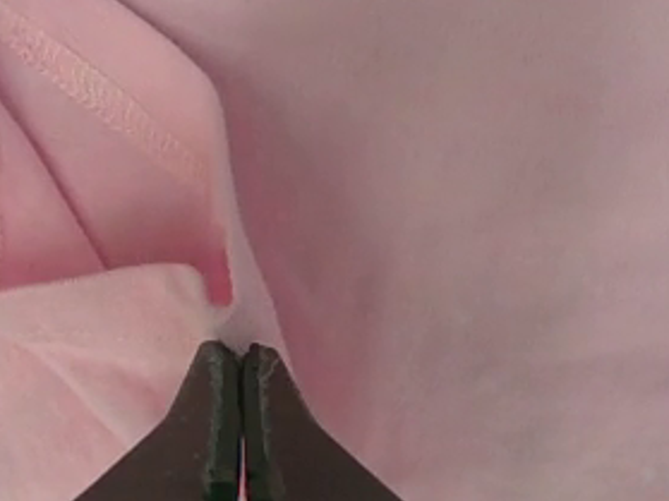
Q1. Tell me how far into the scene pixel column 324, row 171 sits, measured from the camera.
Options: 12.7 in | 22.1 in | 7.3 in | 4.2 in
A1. 7.3 in

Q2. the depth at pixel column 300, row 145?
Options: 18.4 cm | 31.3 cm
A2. 18.4 cm

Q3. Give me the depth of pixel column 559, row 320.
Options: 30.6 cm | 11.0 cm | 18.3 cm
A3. 18.3 cm

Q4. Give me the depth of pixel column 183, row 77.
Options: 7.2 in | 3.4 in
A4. 7.2 in

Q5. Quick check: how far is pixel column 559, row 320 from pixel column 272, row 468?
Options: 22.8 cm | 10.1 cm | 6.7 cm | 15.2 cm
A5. 10.1 cm

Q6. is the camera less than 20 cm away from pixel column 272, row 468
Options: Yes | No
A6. Yes

